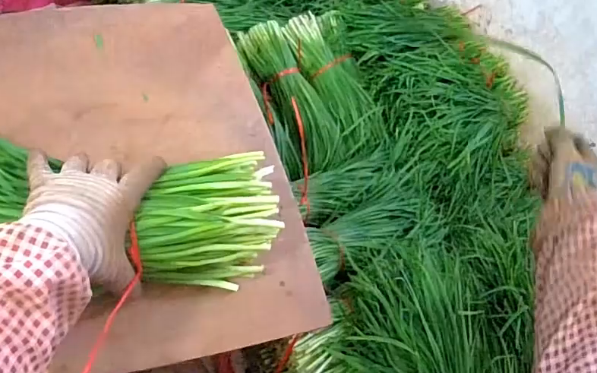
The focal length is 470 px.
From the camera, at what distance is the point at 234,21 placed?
1021mm

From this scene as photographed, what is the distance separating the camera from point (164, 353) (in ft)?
1.340

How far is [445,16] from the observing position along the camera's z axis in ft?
4.265

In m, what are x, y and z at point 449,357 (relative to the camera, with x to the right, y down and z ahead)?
(0.277, 0.269, 0.738)

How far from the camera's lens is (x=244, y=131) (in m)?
0.572

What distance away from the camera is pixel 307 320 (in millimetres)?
494

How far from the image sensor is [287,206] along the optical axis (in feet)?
1.798

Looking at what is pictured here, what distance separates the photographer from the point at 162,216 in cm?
38.4

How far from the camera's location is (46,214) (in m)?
0.303

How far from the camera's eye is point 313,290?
0.512m

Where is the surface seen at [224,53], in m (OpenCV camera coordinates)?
(-0.090, -0.182, 0.616)
